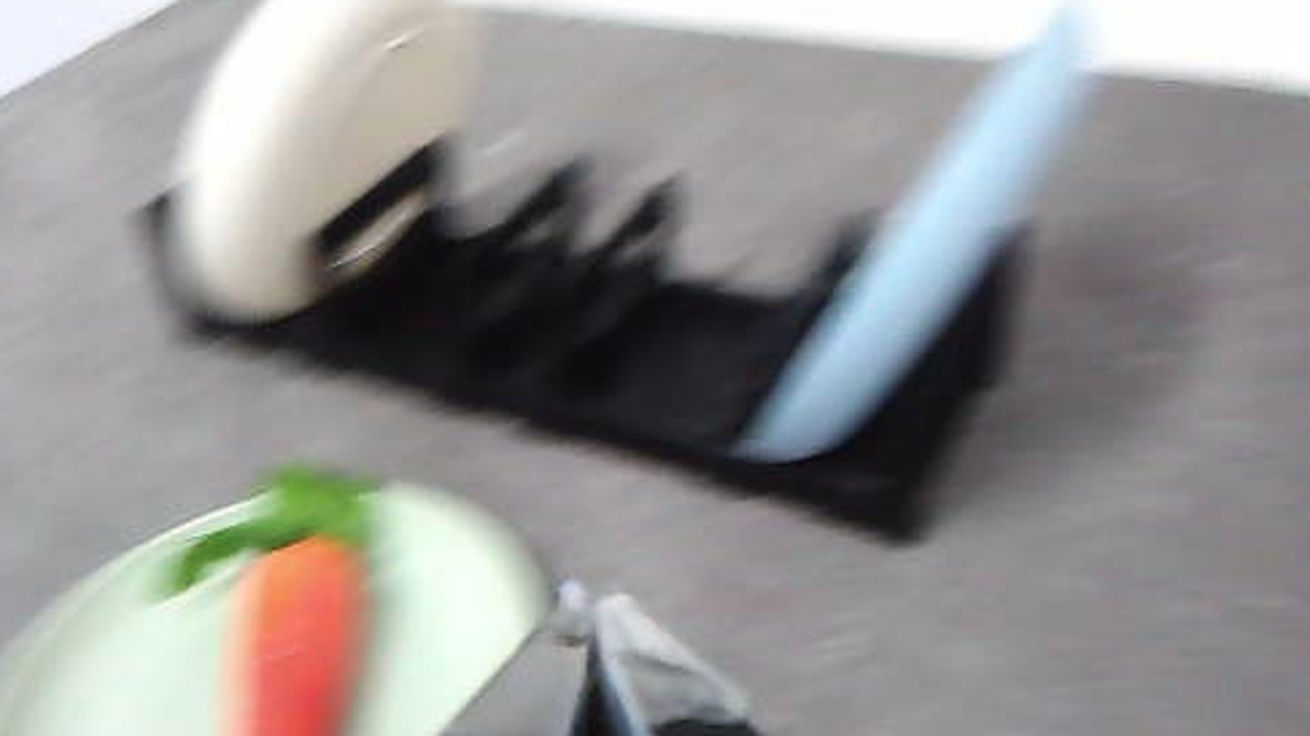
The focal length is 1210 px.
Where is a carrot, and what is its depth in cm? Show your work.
Position in the image: (295, 632)
Edge pixels: (228, 690), (345, 705)
Size in the image = √((345 - 228)² + (705 - 690)²) = 118 px
Actual size ≈ 4.1 cm
Distance = focal length × actual size / size in the image = 1210 × 4.1 / 118 = 42.0 cm
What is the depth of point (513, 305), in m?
0.591
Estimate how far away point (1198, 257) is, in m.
0.588
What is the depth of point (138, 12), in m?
1.086
